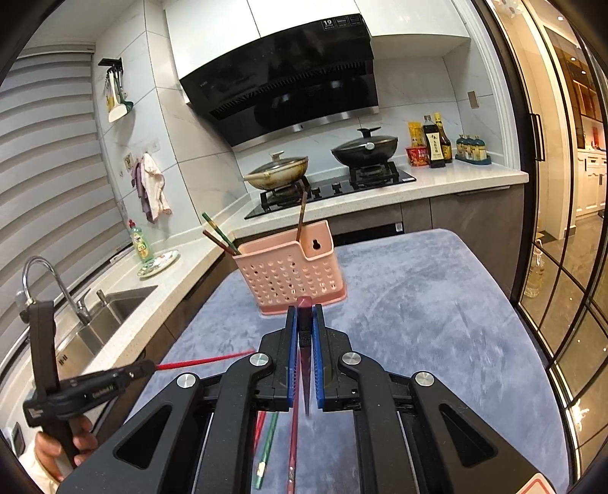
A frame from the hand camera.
How much greater is the camera distance to the spot at pixel (309, 197) than to the dark maroon chopstick located at (305, 315)? Write numbers in words.

nine hundred sixteen millimetres

So how far away from us is the spot at pixel (484, 353) in this picture? Write numbers in words.

two hundred thirty-three millimetres

Depth reading at the spot at pixel (481, 222)? Write numbers in words.

seven hundred seventy-six millimetres

what is distance of the spot at pixel (262, 181) to the camera
Write numbers in words.

one thousand nine millimetres

What's the camera's distance to the spot at pixel (425, 290)? Write numbers in words.

three hundred ninety-two millimetres

Does the spot at pixel (474, 223) lie farther from the camera than the spot at pixel (412, 292)?

yes

